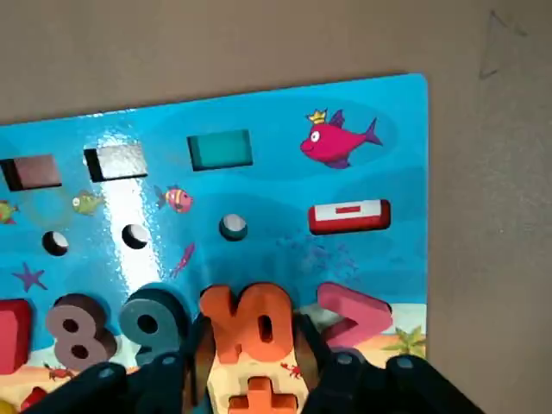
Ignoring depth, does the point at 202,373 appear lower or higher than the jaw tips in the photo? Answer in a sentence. The point at 202,373 is lower in the photo.
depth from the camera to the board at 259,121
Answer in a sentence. It's roughly 13.3 cm from the lens.
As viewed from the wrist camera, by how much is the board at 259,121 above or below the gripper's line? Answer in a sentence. Shift 9.1 cm up to line up.
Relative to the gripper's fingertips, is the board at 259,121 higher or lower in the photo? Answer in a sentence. The board at 259,121 is higher in the photo.
